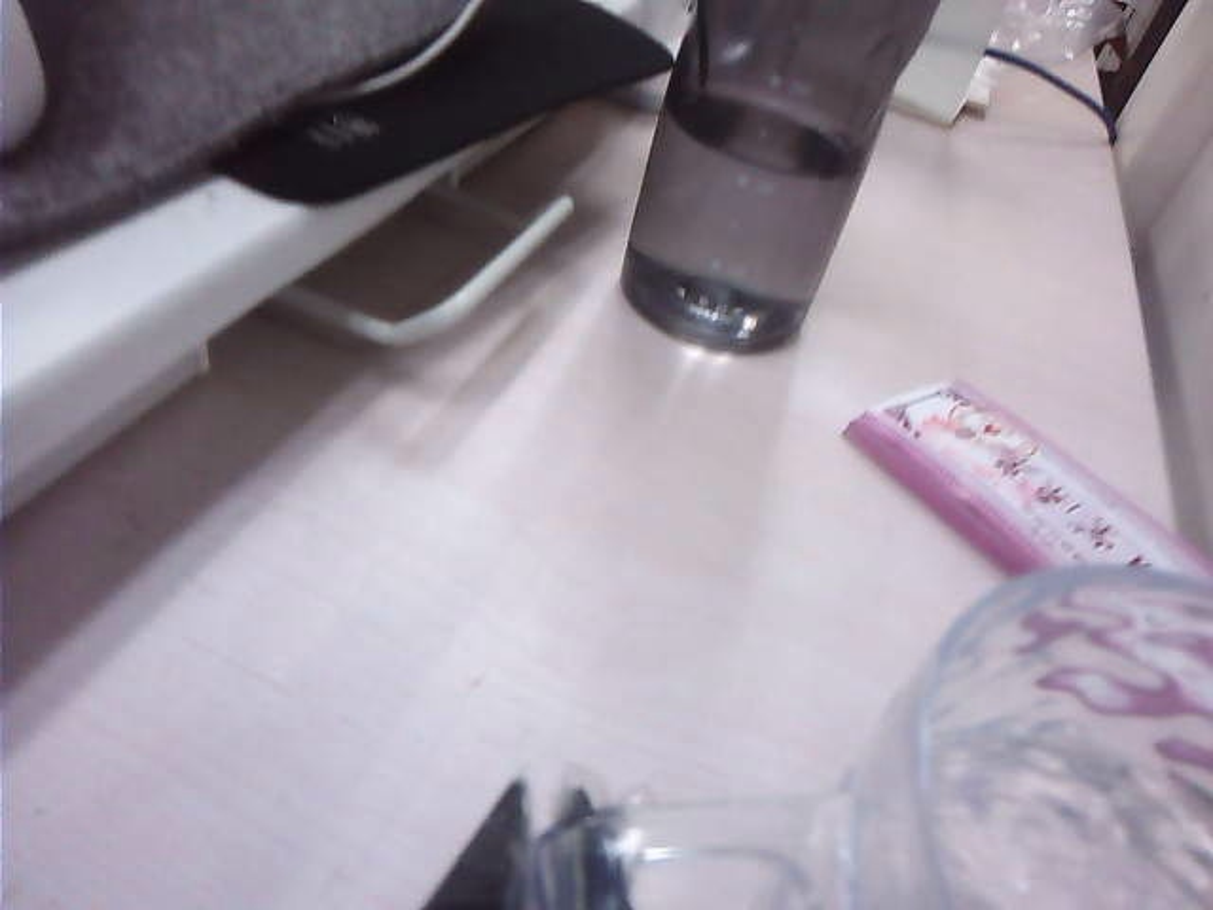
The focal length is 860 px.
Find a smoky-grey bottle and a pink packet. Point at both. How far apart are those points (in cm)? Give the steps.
Smoky-grey bottle: at (759, 171), depth ≈ 26.3 cm
Pink packet: at (1005, 476), depth ≈ 26.6 cm
Offset across the image ≈ 12.0 cm
Depth offset = 26.6 - 26.3 = 0.3 cm
Distance = √(offset across the image² + depth offset²) = √(12.0² + 0.3²) = 12.0 cm
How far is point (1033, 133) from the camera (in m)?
0.557
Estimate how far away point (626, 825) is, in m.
0.171
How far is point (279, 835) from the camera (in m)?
0.158
